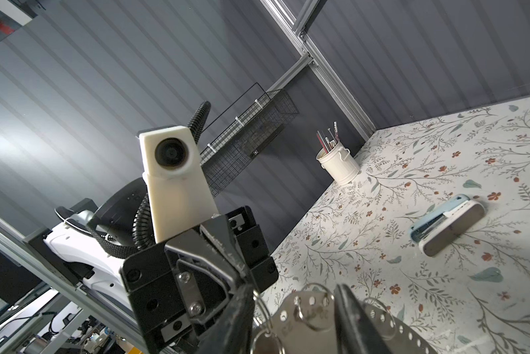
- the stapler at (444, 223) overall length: 99 millimetres
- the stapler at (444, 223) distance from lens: 335 millimetres
